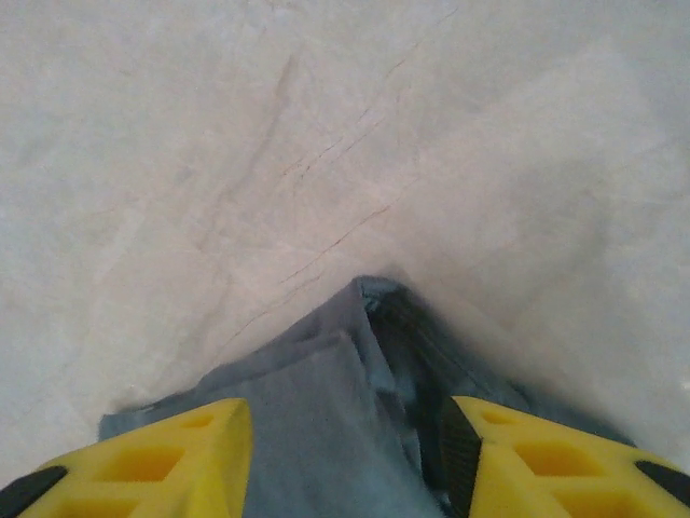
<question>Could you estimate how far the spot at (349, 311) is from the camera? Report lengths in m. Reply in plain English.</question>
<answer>I'd estimate 0.144 m.</answer>
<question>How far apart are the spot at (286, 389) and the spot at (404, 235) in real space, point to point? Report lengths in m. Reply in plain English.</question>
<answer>Somewhere around 0.068 m.</answer>
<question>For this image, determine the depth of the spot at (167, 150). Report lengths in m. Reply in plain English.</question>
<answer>Looks like 0.199 m.</answer>
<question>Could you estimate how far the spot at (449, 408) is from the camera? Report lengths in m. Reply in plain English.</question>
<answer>0.089 m.</answer>
